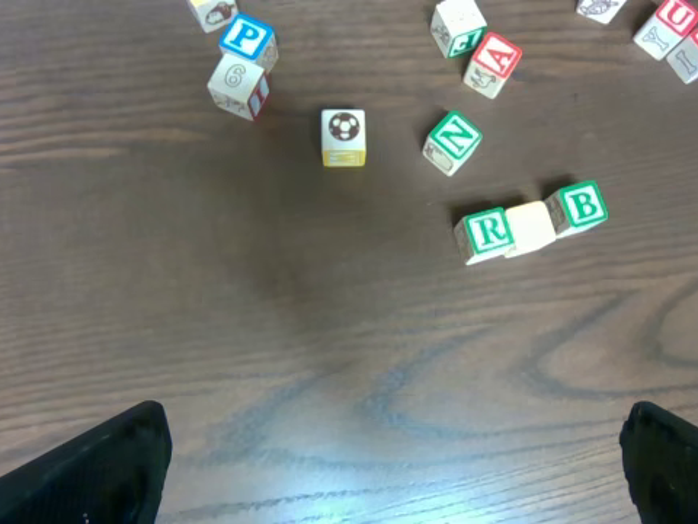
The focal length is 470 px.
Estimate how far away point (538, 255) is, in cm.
35.3
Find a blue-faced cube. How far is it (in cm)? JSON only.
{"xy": [247, 41], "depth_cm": 32.9}
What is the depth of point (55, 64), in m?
0.345
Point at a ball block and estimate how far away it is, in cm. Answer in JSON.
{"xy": [341, 121], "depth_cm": 32.5}
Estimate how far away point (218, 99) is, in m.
0.336
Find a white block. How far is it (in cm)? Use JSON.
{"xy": [237, 85], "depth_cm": 32.3}
